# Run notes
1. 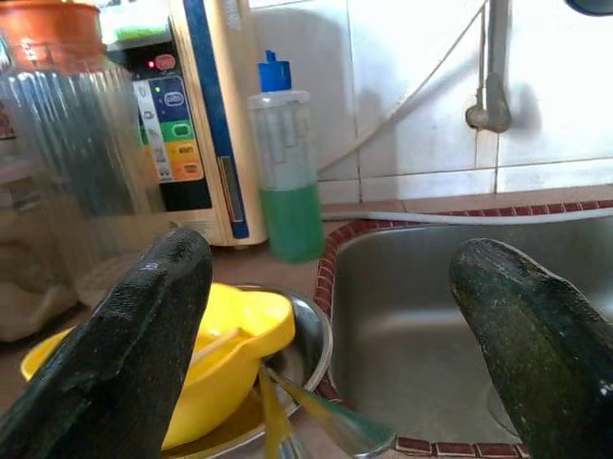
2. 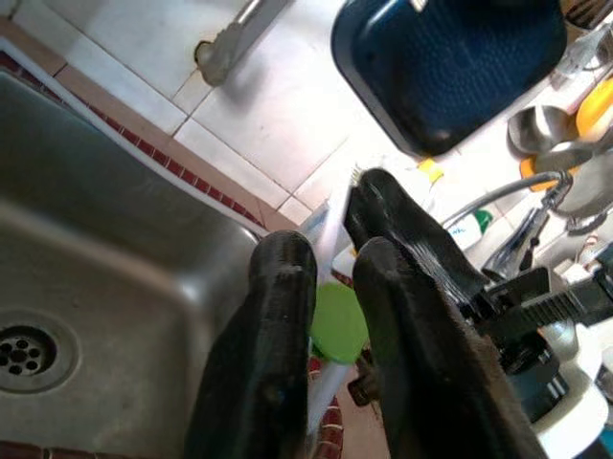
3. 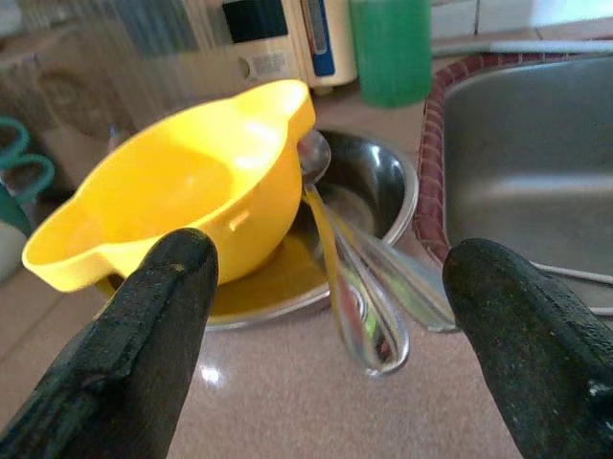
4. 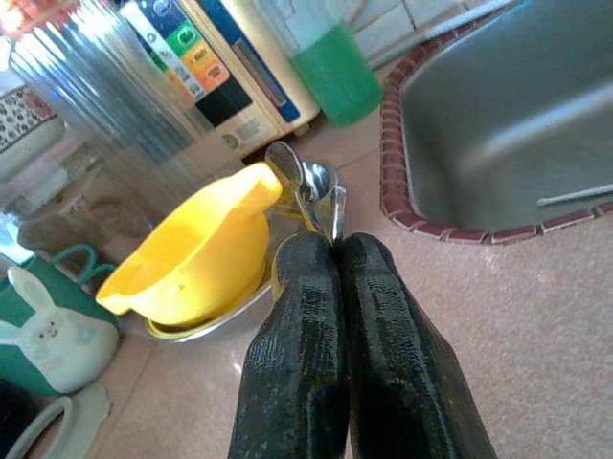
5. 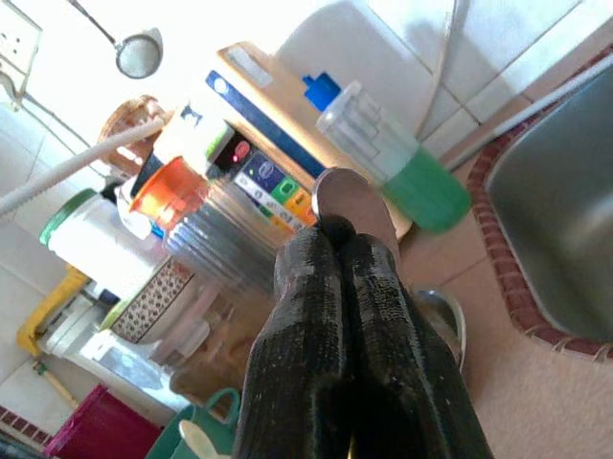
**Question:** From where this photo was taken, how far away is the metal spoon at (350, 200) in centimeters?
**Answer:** The estimated depth of the metal spoon at (350, 200) from the camera is 14.3 centimeters.

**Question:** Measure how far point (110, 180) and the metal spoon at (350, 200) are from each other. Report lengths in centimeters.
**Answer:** Measured in 3D, the distance from point (110, 180) to the metal spoon at (350, 200) is 60.0 centimeters.

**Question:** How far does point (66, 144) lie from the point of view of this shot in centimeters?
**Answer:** The camera sees point (66, 144) at a depth of 64.1 centimeters.

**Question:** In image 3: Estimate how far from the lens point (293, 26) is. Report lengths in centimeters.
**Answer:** The camera's distance to point (293, 26) comes out to 29.8 centimeters.

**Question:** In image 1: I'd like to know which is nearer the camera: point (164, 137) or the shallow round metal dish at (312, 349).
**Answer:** Depth-wise, of point (164, 137) and the shallow round metal dish at (312, 349), the nearer is the shallow round metal dish at (312, 349).

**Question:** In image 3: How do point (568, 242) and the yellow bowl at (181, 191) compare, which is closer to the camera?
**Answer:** In the comparison between point (568, 242) and the yellow bowl at (181, 191), the closer to the camera is the yellow bowl at (181, 191).

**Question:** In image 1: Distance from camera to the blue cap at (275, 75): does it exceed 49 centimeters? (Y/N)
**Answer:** N

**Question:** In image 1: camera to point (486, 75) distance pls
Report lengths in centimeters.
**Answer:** The distance from the camera to point (486, 75) is 44.8 centimeters.

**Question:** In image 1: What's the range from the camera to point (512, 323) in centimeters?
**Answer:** The estimated depth of point (512, 323) from the camera is 7.6 centimeters.

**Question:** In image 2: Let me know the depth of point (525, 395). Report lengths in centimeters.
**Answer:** The camera sees point (525, 395) at a depth of 13.0 centimeters.

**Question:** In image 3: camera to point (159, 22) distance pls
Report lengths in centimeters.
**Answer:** The depth of point (159, 22) is 25.4 centimeters.

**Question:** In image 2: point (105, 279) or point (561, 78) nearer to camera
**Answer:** Of point (105, 279) and point (561, 78), nearest the camera position is point (105, 279).

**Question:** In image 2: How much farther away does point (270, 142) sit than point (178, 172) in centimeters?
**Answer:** From the viewpoint, point (270, 142) is farther than point (178, 172) by approximately 9.7 centimeters.

